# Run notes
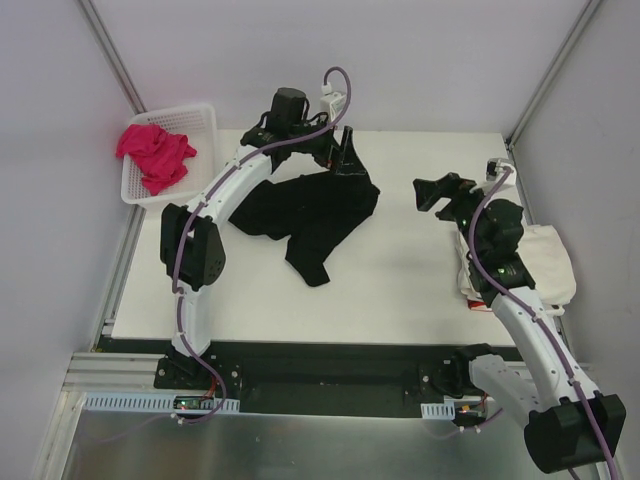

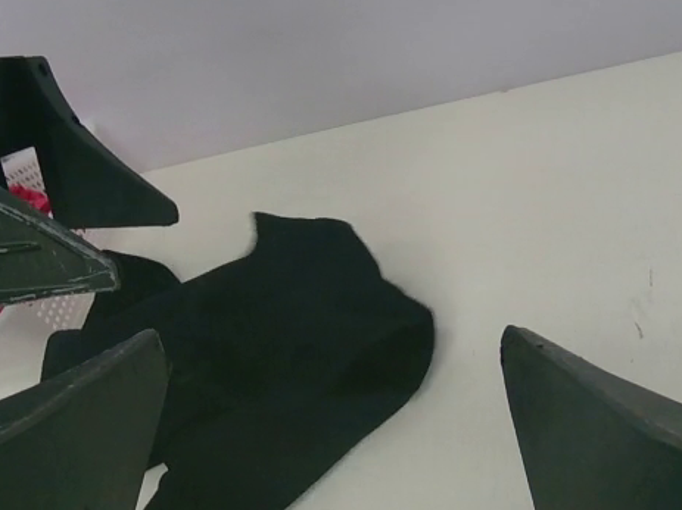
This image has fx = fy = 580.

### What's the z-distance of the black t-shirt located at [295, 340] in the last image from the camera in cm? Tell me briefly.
Roughly 50.1 cm.

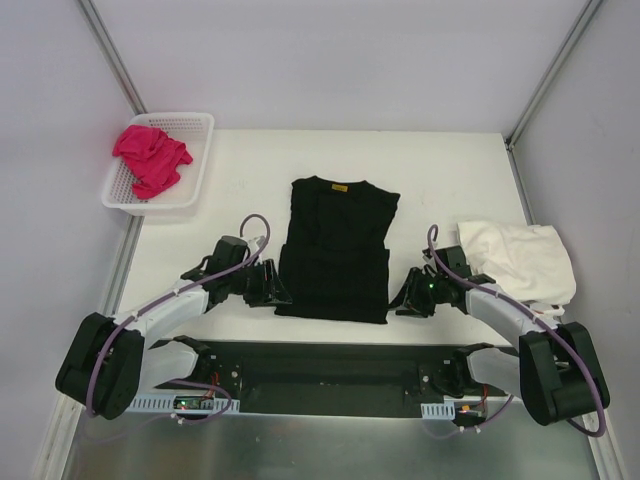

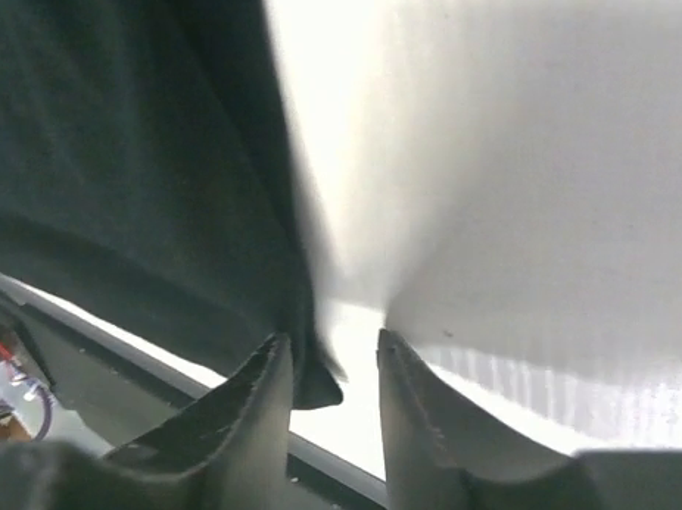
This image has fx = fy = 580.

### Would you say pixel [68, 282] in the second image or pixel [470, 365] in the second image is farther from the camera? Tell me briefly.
pixel [470, 365] in the second image

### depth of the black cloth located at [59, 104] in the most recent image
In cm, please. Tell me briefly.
16.8 cm, roughly.

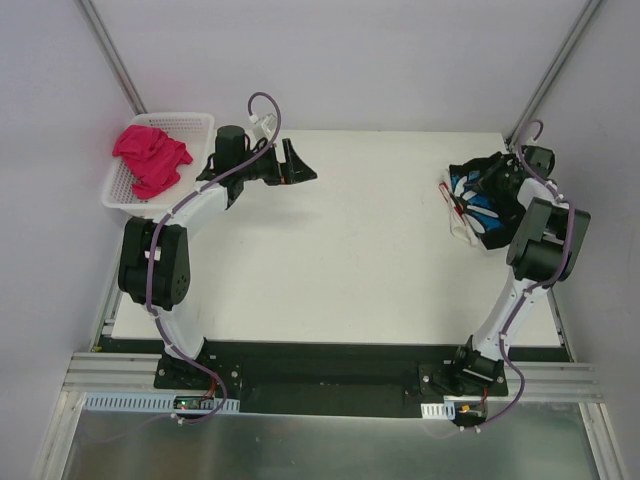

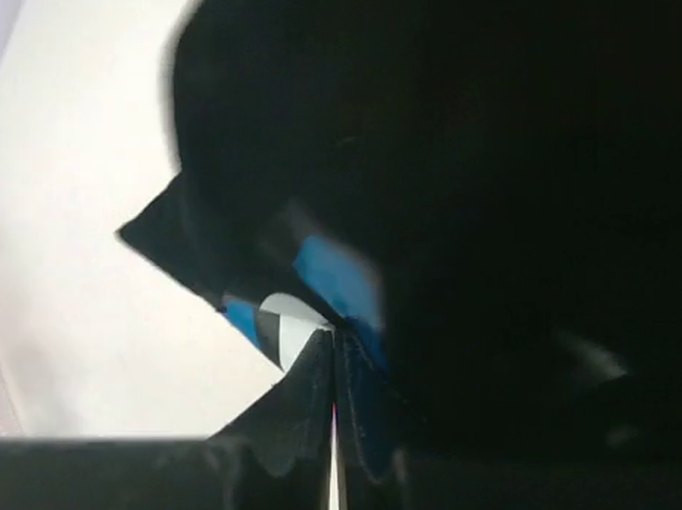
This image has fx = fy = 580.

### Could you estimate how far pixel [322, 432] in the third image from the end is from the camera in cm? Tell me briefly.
21.7 cm or so.

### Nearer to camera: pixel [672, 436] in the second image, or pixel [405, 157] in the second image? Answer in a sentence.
Pixel [672, 436] in the second image is the nearer one.

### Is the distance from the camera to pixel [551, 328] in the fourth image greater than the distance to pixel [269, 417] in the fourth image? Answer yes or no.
yes

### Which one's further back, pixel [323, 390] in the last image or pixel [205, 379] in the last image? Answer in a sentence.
It's pixel [205, 379] in the last image.

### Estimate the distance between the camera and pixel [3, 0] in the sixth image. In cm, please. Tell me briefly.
Roughly 39.5 cm.

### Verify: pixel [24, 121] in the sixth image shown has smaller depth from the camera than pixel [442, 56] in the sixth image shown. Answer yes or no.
no

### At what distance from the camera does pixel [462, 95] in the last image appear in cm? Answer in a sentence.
It's roughly 17.1 cm from the lens.

